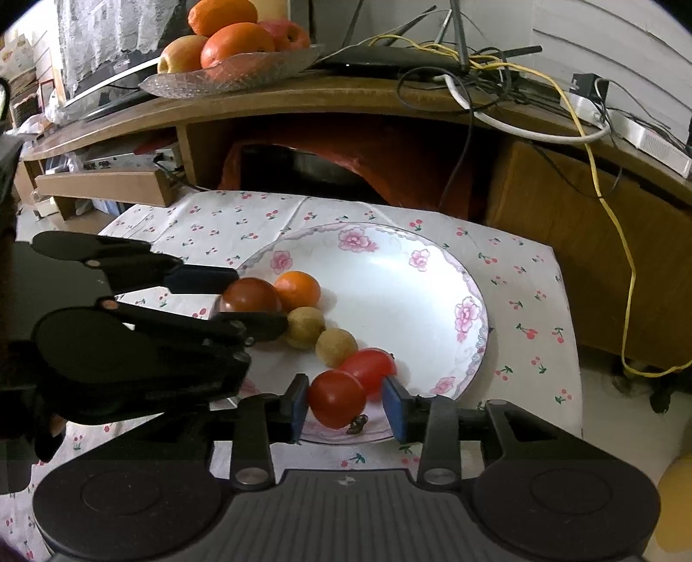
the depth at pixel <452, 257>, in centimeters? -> 22.6 cm
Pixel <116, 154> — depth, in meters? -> 0.415 m
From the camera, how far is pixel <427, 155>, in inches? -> 16.0 in
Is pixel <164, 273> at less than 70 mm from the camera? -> no
